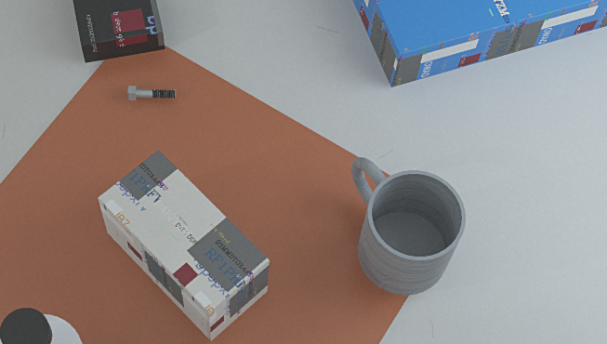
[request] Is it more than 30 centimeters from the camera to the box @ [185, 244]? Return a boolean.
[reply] True
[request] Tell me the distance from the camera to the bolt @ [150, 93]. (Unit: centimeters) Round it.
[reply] About 94 centimeters.
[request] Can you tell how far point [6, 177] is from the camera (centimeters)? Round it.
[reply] About 91 centimeters.
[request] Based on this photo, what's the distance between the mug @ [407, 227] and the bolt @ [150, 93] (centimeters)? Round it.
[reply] About 25 centimeters.
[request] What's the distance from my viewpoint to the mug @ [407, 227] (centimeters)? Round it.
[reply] About 90 centimeters.
